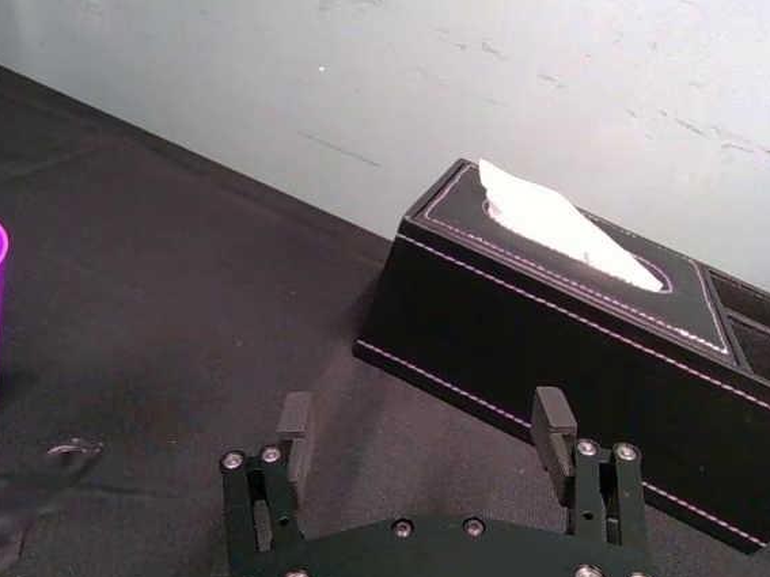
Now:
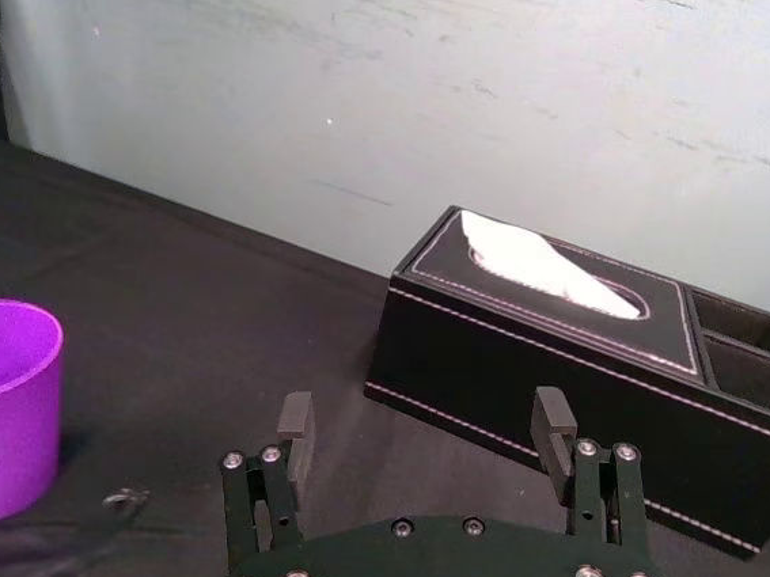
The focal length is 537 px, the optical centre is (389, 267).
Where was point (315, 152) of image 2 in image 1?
[303, 101]
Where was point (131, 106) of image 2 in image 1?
[101, 31]
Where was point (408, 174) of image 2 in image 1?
[400, 133]
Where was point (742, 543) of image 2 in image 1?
[748, 536]
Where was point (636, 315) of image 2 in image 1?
[659, 288]
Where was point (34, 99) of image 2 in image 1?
out of view
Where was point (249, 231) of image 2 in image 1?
[229, 171]
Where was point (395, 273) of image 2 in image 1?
[406, 218]
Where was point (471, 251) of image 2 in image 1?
[486, 205]
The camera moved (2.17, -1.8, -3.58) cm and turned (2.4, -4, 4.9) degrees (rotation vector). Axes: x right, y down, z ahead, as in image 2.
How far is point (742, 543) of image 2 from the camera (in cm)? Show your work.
In image 1: (748, 536)
Lens distortion: small
With the camera's turn undone = (748, 536) rotated by (-2.4, 4, -4.9) degrees = (839, 544)
Shift in x = 839 - 742 = 97 px
Pixels from centre = 839 - 389 = 450 px
Depth = (focal length * move right - pixels from centre * move ahead) / shift = (537 * 2.17 - 450 * (-3.58)) / 97 = (1165.29 - (-1611)) / 97 = 2776.29 / 97 = 28.6 cm
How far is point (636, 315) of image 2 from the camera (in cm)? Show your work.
In image 1: (659, 288)
Lens distortion: small
With the camera's turn undone = (659, 288) rotated by (-2.4, 4, -4.9) degrees = (710, 286)
Shift in x = 710 - 636 = 74 px
Pixels from centre = 710 - 389 = 321 px
Depth = (focal length * move right - pixels from centre * move ahead) / shift = (537 * 2.17 - 321 * (-3.58)) / 74 = (1165.29 - (-1149.18)) / 74 = 2314.47 / 74 = 31.3 cm
